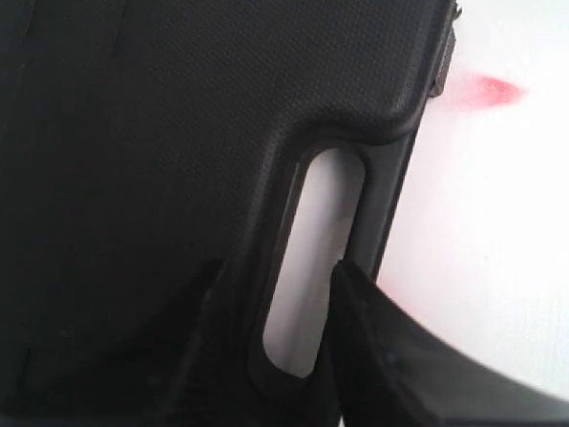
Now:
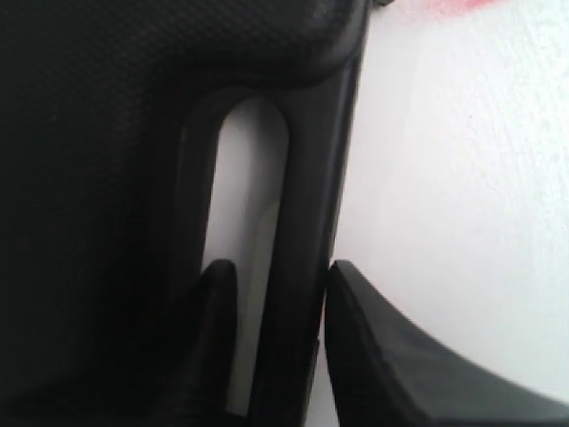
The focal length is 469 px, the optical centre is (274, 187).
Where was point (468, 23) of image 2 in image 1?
[489, 115]
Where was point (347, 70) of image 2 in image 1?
[408, 137]
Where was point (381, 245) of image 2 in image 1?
[415, 261]
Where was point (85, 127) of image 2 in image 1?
[249, 155]
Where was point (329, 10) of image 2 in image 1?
[406, 104]
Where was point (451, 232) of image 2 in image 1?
[466, 257]
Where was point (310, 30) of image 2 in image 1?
[393, 113]
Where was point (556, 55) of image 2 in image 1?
[548, 143]
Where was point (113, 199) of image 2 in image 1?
[258, 199]
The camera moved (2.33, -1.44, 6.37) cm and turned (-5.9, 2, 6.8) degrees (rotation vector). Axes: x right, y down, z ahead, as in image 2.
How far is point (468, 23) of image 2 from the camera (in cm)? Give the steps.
In image 1: (489, 115)
Lens distortion: small
With the camera's turn undone = (489, 115) rotated by (5.9, -2, -6.8) degrees = (461, 42)
Parallax in y = 42 − 23 = 19 px
Pixels from centre = 42 − 187 = -145 px
Depth = (focal length × move down − pixels from centre × move ahead) / parallax = (469 × (-1.44) − (-145) × 6.37) / 19 = (-675.36 − (-923.65)) / 19 = 248.29 / 19 = 13.1 cm
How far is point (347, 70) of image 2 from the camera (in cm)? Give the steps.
In image 1: (408, 137)
Lens distortion: small
With the camera's turn undone = (408, 137) rotated by (5.9, -2, -6.8) degrees = (383, 73)
Parallax in x = 383 − 347 = 36 px
Pixels from centre = 383 − 274 = 109 px
Depth = (focal length × move right − pixels from centre × move ahead) / parallax = (469 × 2.33 − 109 × 6.37) / 36 = (1092.77 − 694.33) / 36 = 398.44 / 36 = 11.1 cm
